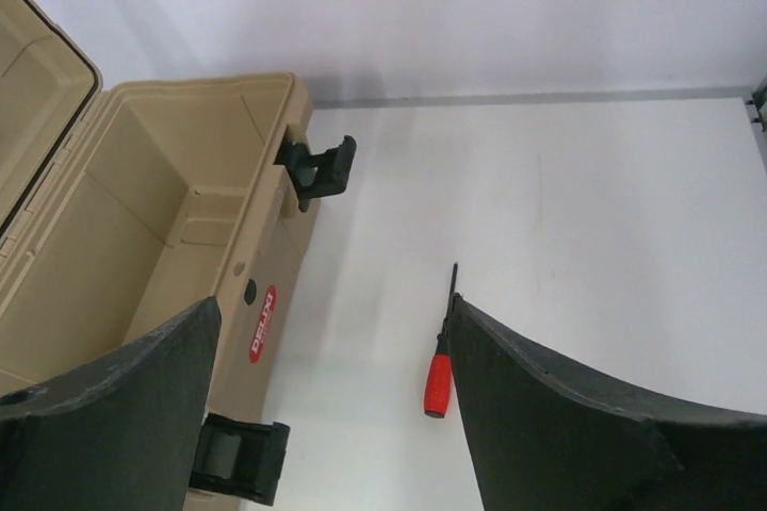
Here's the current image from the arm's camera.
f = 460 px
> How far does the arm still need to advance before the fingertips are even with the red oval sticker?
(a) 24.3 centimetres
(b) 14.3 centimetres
(b)
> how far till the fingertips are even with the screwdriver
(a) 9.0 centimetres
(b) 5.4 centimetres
(a)
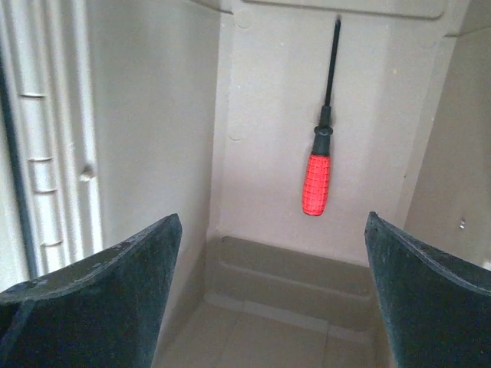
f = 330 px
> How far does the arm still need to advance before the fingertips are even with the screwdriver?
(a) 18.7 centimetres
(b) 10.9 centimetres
(b)
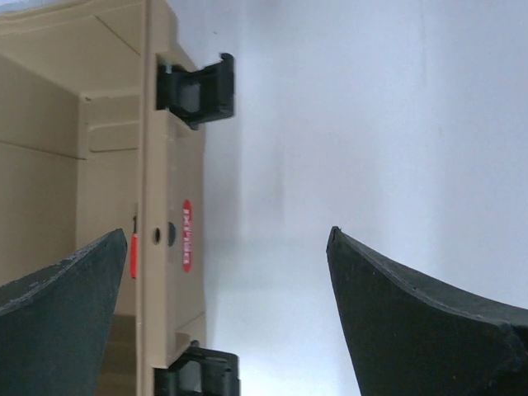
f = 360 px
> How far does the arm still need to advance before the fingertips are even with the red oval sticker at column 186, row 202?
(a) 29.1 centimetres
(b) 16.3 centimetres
(b)
